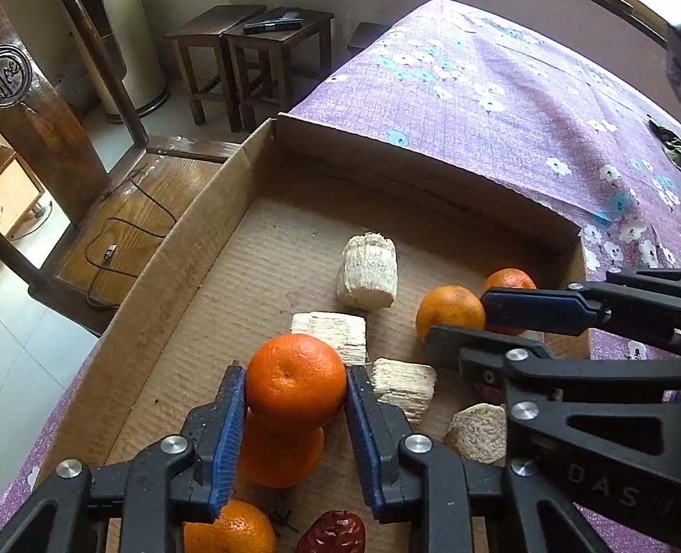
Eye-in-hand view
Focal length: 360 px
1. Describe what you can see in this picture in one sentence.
Black gripper fingers with blue pads are over an open cardboard box containing orange fruits, pale cylindrical pieces and a wrinkled dark red fruit, on a flowered cloth with wooden furniture nearby.
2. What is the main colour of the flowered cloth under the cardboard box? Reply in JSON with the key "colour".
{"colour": "purple"}
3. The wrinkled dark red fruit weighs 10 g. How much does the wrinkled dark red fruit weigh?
It weighs 10 g.
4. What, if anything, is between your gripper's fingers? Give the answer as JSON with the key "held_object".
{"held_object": "orange fruit"}
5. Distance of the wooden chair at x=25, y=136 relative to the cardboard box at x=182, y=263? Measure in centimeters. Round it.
48
